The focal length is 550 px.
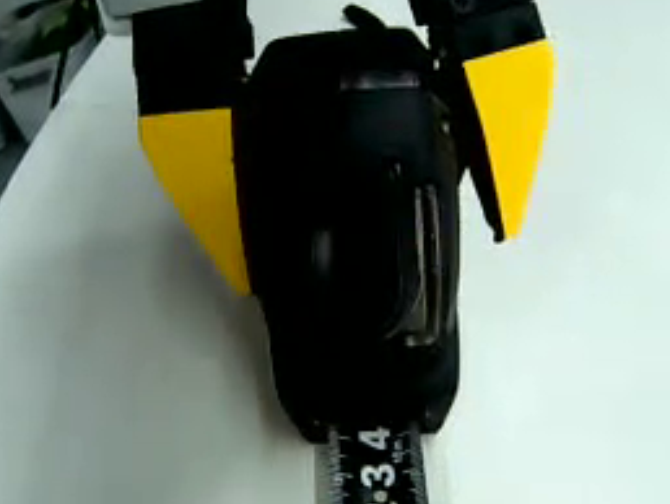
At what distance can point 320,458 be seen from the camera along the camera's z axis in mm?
141

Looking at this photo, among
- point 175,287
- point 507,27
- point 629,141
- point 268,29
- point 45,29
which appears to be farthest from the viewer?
point 45,29

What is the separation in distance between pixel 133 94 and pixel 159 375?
18.8 cm

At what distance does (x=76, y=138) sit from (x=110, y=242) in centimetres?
9.3

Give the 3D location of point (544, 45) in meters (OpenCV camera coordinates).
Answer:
(0.045, -0.046, 0.109)

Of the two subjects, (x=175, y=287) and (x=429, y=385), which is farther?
(x=175, y=287)

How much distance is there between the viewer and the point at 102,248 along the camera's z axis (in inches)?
8.09

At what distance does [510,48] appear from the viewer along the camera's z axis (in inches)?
4.30

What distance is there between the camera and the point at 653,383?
0.142m

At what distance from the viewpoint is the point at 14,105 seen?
1.300 meters

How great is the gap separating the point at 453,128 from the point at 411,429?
2.92 inches

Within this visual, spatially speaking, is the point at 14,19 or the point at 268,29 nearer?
the point at 268,29

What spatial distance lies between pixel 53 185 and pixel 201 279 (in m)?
0.109

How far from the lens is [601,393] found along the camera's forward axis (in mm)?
142

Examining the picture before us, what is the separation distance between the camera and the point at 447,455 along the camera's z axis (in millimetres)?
136

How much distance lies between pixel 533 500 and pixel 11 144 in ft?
5.519

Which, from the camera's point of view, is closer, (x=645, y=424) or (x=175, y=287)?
(x=645, y=424)

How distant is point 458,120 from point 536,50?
2.4cm

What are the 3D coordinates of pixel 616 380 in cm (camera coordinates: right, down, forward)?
(8.3, 3.8, 14.4)

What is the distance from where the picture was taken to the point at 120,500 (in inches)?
5.36

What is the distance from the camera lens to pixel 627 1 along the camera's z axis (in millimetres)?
337

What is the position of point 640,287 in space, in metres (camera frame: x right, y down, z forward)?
(0.103, 0.011, 0.166)

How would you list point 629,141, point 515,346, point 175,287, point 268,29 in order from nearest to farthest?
point 515,346
point 175,287
point 629,141
point 268,29
